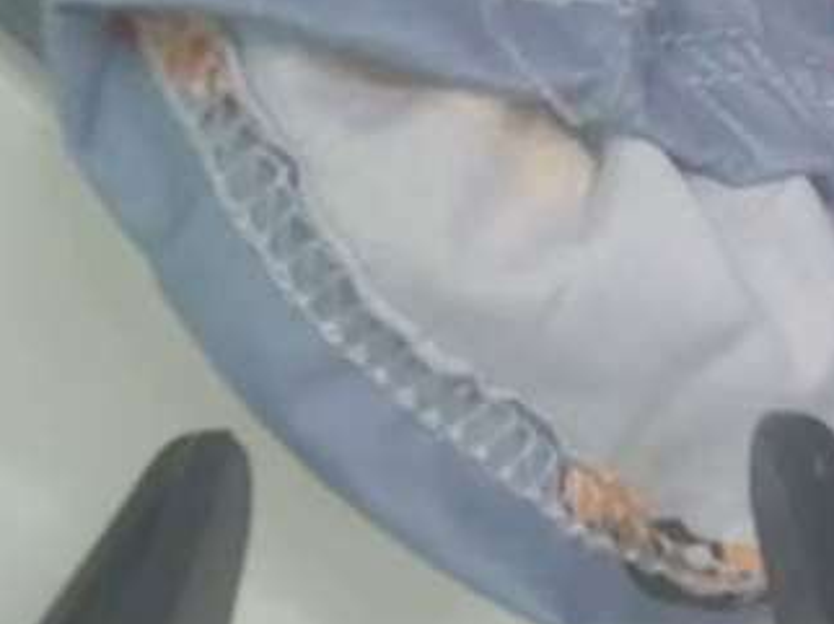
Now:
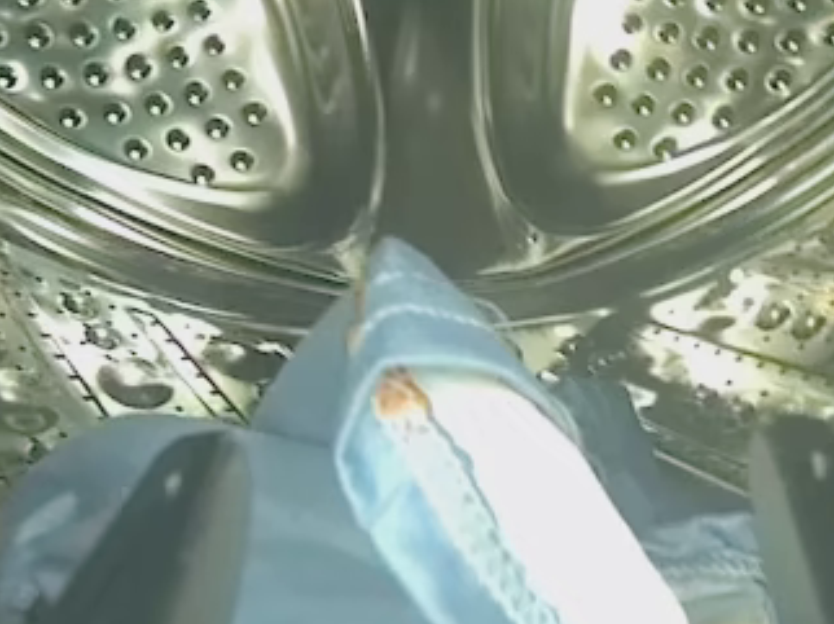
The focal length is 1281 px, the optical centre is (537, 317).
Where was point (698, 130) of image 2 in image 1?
out of view
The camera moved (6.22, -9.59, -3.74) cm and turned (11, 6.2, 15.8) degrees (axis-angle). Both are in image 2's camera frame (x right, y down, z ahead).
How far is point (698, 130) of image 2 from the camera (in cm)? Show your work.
Same point in image 1: out of view, so can't triangulate
Estimated depth: about 49.5 cm
